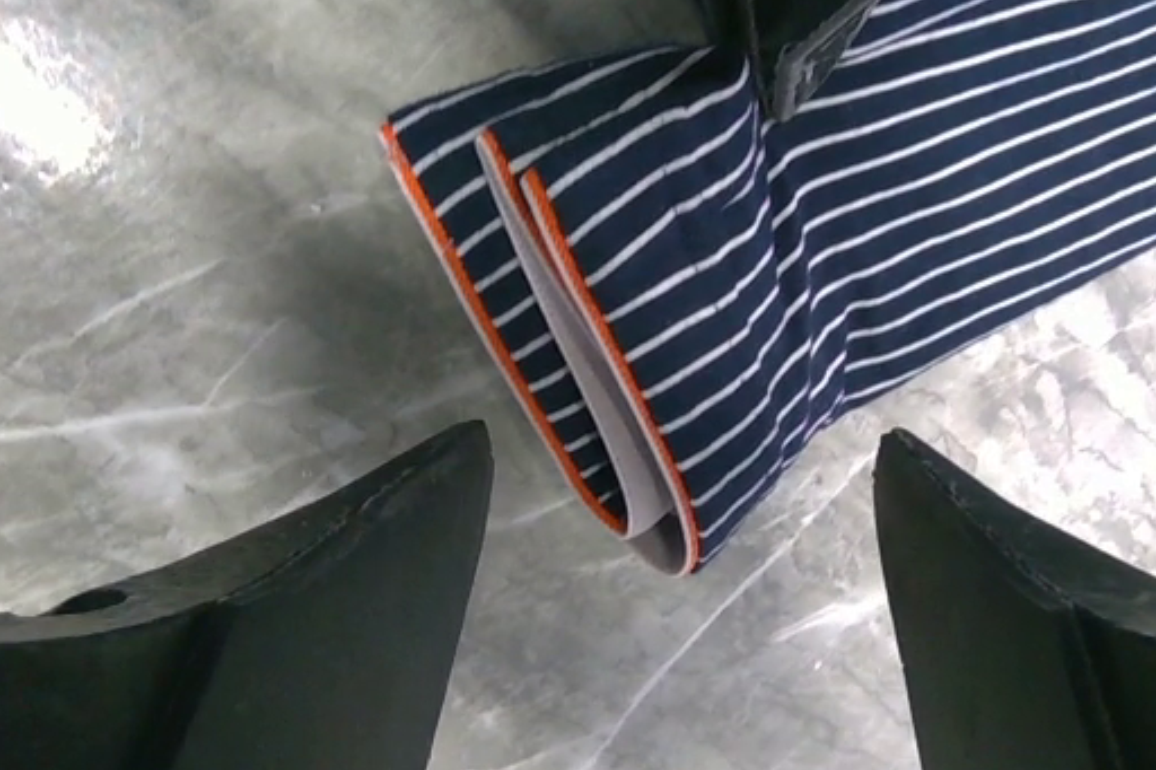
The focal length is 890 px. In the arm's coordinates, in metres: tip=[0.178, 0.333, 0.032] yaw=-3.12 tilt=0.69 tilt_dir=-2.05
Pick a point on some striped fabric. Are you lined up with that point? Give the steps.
Striped fabric: pixel (1100, 62)
Going straight down, the gripper lands at: (676, 448)
Gap right in the picture ≈ 0.091 m
Gap up in the picture ≈ 0.063 m
Picture right, in the arm's axes = (cos(yaw), sin(yaw)) = (cos(-3.12), sin(-3.12)) = (-1.000, -0.022)
Picture up, in the arm's axes = (-sin(yaw), cos(yaw)) = (0.022, -1.000)
Move = gap right * picture right + gap up * picture up = 0.091 * (-1.000, -0.022) + 0.063 * (0.022, -1.000) = (-0.090, -0.065) m
New position = tip + move = (0.178, 0.333) + (-0.090, -0.065) = (0.088, 0.268) m
Length of the move = sqrt((-0.090)^2 + (-0.065)^2) = 0.111 m
Lined up (within 0.02 m)? 0.111 >= 0.02, so no
